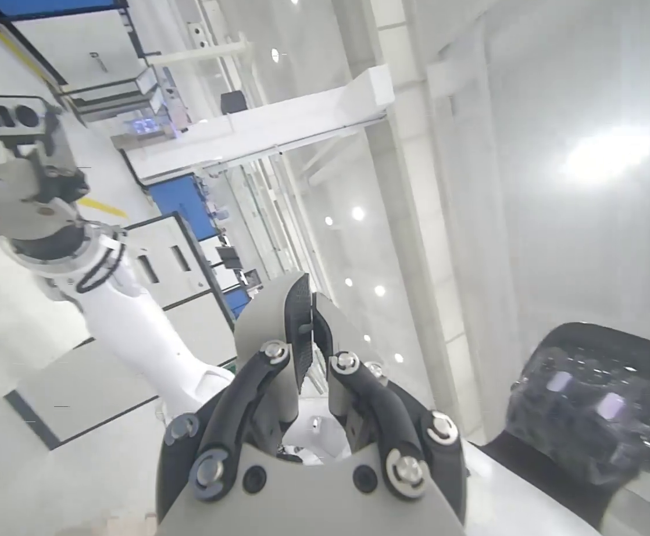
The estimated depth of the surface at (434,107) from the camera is 9.9 feet.
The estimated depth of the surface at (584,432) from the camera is 1.0 feet.
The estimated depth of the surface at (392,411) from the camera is 0.2 feet.
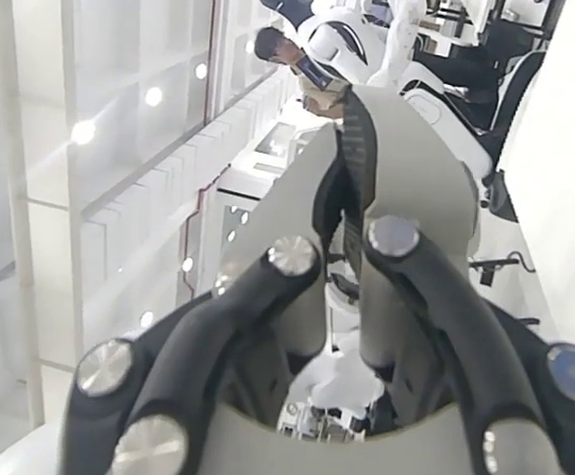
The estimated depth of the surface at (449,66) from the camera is 7.0 feet.
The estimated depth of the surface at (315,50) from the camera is 5.6 feet.
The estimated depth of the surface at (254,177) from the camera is 19.0 feet.
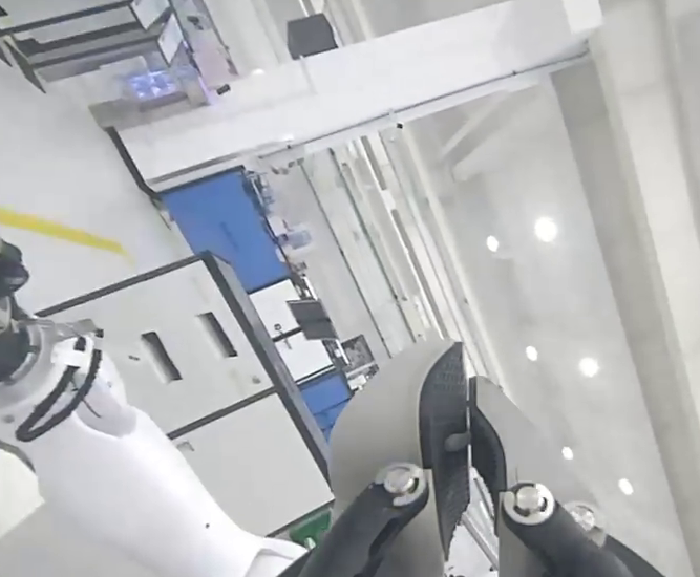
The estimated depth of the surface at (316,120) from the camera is 12.3 feet.
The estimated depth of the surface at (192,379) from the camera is 4.0 feet.
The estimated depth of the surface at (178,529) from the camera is 1.5 feet.
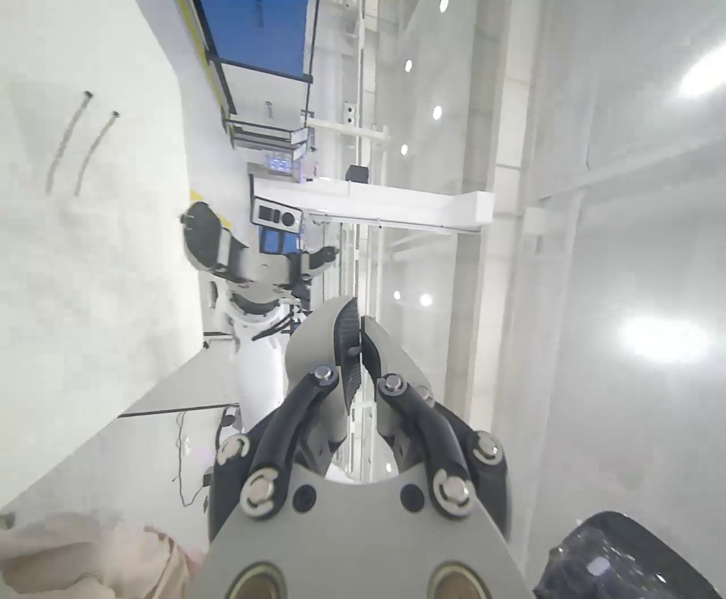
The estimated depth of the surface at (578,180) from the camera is 7.8 feet.
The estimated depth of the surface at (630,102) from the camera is 6.5 feet.
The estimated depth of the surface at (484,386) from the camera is 10.6 feet.
